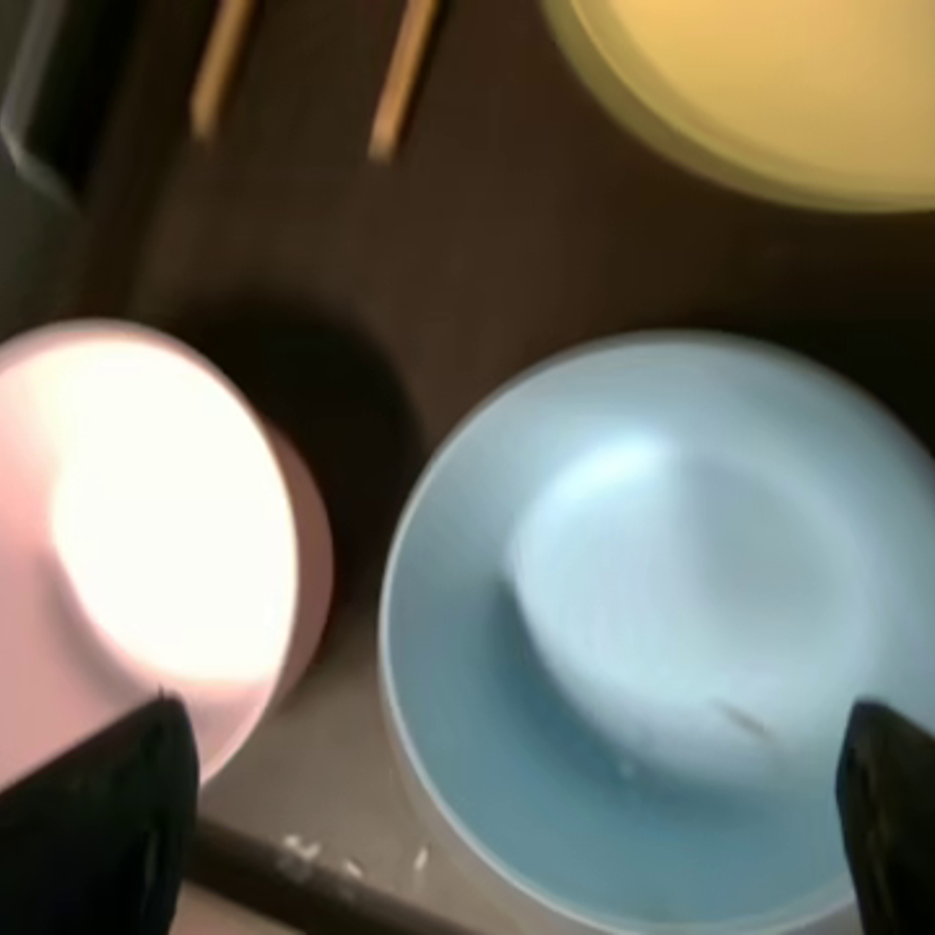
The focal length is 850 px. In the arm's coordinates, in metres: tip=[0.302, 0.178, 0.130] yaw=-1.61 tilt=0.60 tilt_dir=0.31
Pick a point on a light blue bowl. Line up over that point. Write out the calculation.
Light blue bowl: at (689, 567)
Going straight down, the gripper lands at: (619, 665)
Gap right in the picture ≈ 0.018 m
Gap up in the picture ≈ 0.025 m
Picture right, in the arm's axes = (cos(yaw), sin(yaw)) = (cos(-1.61), sin(-1.61)) = (-0.039, -0.999)
Picture up, in the arm's axes = (-sin(yaw), cos(yaw)) = (0.999, -0.039)
Move = gap right * picture right + gap up * picture up = 0.018 * (-0.039, -0.999) + 0.025 * (0.999, -0.039) = (0.024, -0.019) m
New position = tip + move = (0.302, 0.178) + (0.024, -0.019) = (0.326, 0.159) m
Distance to move = sqrt(0.024^2 + (-0.019)^2) = 0.031 m
Already lined up (within 0.02 m)? 0.031 >= 0.02, so no
